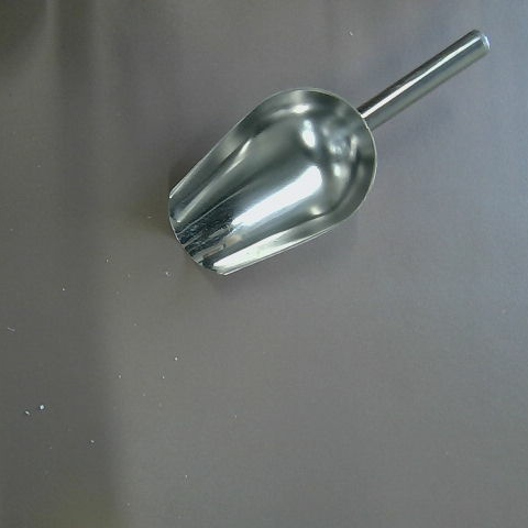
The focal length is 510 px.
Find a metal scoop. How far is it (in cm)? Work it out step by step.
Location: (292, 171)
Edges: (290, 90), (371, 184)
Apparent size = sqrt((371 - 290)^2 + (184 - 90)^2) = 124 px
True size: about 8.3 cm
Depth = focal length * true size / apparent size = 510 * 8.3 / 124 = 34.1 cm
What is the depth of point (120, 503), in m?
0.372
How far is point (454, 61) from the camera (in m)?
0.331
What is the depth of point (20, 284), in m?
0.366
